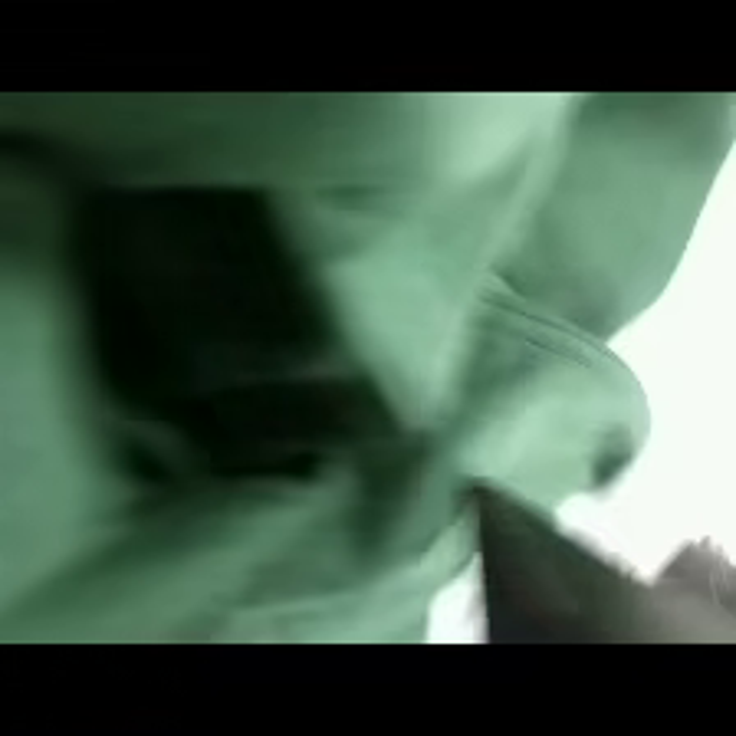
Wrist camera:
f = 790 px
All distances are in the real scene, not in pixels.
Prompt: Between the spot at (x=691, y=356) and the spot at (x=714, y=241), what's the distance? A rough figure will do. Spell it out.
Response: six centimetres

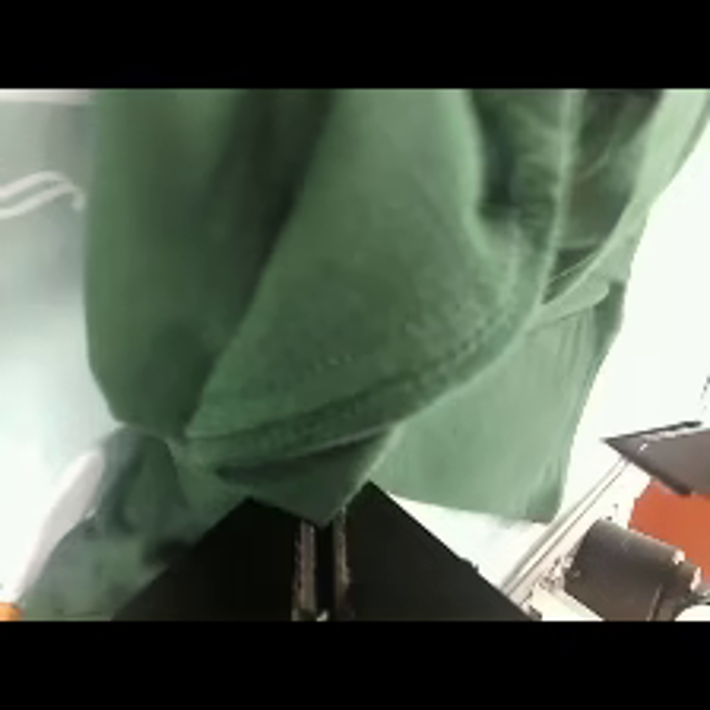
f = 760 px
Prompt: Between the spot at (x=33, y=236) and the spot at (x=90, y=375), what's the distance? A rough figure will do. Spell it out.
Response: four centimetres

